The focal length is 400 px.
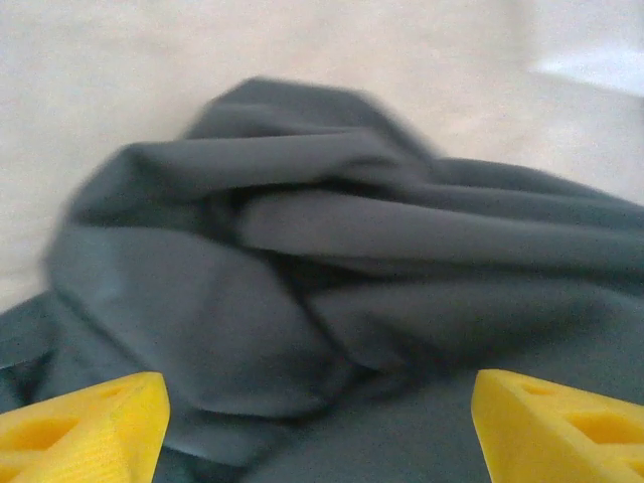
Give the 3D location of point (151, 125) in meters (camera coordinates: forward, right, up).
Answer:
(0.242, -0.101, 0.072)

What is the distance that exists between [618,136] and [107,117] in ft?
1.88

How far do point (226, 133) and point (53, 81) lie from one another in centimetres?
10.6

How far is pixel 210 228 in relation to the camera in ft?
0.68

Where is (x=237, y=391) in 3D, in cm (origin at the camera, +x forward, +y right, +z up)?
(19.9, -4.0, -7.5)

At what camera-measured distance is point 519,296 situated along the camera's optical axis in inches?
7.48

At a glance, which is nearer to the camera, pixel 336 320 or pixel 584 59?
pixel 336 320

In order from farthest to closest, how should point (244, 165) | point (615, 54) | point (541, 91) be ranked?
point (541, 91)
point (615, 54)
point (244, 165)

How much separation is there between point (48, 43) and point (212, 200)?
5.24 inches

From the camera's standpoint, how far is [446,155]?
0.35m

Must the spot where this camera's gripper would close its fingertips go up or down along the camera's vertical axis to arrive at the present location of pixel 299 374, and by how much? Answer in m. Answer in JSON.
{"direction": "down", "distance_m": 0.036}

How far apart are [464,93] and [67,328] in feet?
1.20

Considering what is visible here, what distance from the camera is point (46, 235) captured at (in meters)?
0.21

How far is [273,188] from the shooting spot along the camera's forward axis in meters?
0.20

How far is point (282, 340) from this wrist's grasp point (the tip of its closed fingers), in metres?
0.12

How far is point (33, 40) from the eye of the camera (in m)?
0.22

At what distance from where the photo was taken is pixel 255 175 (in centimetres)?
18.4

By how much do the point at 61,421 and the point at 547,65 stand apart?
0.49 metres

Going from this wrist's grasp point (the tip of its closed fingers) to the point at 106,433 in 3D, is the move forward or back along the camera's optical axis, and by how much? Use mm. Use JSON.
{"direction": "back", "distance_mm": 25}

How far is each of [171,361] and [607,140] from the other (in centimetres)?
55.0

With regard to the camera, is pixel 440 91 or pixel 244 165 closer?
pixel 244 165

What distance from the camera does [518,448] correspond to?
0.243 ft

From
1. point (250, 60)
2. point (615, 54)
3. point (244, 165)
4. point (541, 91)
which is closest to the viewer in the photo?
point (244, 165)

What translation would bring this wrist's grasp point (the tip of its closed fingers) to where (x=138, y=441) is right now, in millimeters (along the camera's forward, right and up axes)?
(-13, -37, -5)

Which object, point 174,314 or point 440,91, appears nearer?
point 174,314

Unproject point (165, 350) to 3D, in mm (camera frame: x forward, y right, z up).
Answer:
(186, -71, -51)

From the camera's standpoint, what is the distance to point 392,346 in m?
0.21
